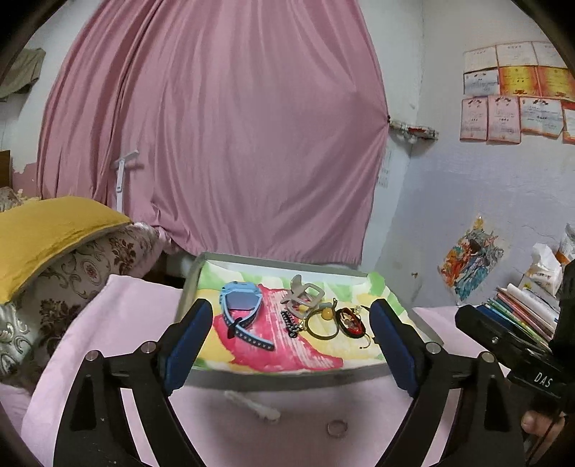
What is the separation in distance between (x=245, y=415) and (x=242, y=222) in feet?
3.728

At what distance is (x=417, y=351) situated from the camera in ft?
0.211

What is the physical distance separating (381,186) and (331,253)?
54.8 centimetres

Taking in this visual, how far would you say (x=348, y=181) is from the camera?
123.4 cm

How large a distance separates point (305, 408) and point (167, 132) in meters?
1.270

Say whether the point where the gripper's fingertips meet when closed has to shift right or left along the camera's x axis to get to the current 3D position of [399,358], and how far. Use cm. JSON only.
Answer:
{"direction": "right", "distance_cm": 4.4}

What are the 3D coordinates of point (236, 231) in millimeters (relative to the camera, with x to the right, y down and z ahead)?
(-299, -65, 1240)

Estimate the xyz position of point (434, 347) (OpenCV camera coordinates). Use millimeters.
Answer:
(55, 40, 64)

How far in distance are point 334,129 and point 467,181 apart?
2.559ft

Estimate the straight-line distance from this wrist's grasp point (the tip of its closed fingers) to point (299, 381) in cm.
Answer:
10.6

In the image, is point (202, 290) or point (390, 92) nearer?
point (202, 290)

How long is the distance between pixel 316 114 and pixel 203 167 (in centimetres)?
67.9

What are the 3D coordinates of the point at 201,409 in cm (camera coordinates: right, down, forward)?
(-7.7, 14.7, 14.1)

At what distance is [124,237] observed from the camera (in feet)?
2.125

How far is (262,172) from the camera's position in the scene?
3.761 ft

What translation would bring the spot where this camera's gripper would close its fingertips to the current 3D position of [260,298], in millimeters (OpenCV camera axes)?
(-37, 38, 150)

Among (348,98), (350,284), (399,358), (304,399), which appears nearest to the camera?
(399,358)

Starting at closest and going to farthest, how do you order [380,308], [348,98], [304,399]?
1. [380,308]
2. [304,399]
3. [348,98]

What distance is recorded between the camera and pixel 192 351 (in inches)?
3.11

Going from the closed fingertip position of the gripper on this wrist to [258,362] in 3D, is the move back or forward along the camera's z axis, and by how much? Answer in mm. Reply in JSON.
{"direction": "forward", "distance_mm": 78}

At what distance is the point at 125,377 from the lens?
49mm

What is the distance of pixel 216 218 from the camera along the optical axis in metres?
1.191

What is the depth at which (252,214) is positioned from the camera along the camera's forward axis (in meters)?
1.227

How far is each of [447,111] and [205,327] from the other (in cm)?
152.8

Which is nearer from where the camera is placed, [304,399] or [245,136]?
[304,399]

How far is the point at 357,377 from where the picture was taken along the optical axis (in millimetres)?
200

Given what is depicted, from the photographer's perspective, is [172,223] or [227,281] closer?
[227,281]
